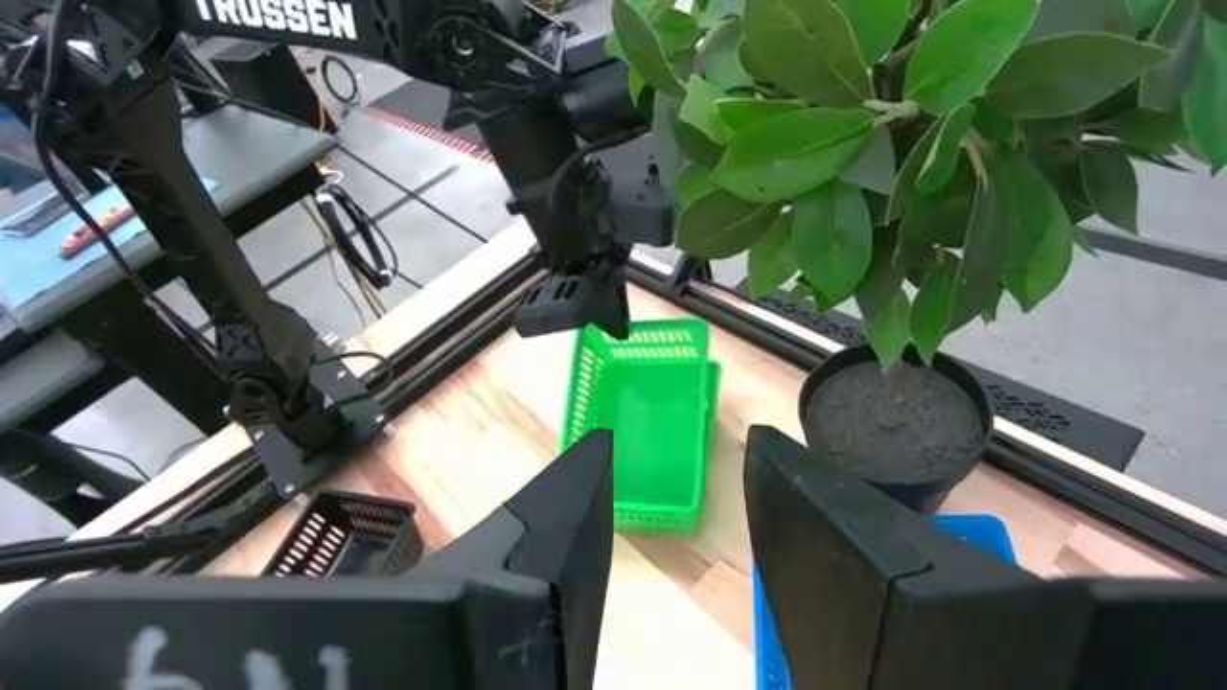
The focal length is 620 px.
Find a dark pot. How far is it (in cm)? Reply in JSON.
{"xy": [896, 422], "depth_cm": 43.2}
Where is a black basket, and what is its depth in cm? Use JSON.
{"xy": [355, 537], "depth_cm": 58.7}
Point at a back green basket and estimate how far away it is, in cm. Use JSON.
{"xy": [645, 376], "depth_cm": 63.5}
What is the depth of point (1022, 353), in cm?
154.5
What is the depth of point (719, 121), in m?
0.184
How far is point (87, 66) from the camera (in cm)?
37.2
